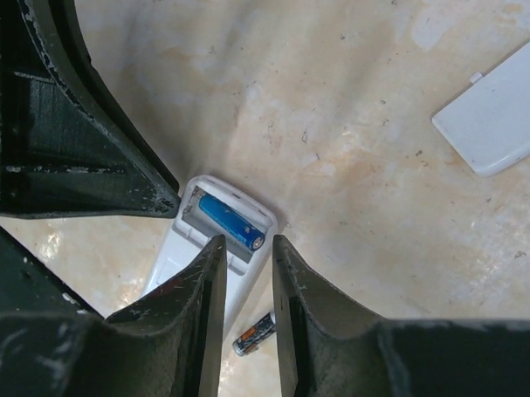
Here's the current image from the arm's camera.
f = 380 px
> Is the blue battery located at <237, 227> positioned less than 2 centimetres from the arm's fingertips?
No.
